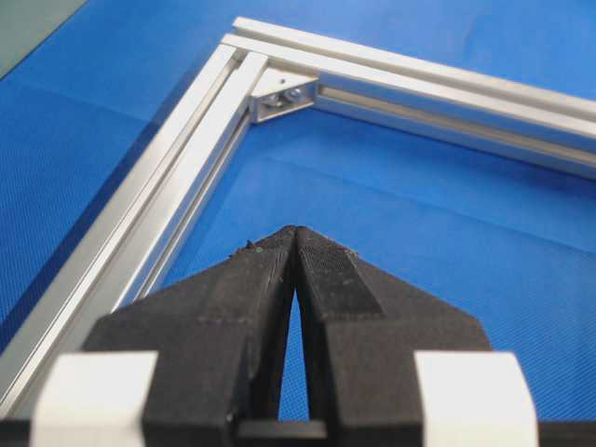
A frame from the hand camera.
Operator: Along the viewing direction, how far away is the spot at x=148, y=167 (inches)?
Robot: Approx. 10.8 in.
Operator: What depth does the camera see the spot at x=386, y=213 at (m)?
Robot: Approx. 0.294 m.
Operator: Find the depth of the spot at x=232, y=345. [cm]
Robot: Approx. 7.2 cm.
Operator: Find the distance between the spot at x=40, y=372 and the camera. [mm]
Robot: Approx. 217 mm.
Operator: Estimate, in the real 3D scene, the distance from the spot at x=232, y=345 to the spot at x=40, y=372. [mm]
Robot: Approx. 173 mm.
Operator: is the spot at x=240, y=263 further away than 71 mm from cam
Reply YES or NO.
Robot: YES.
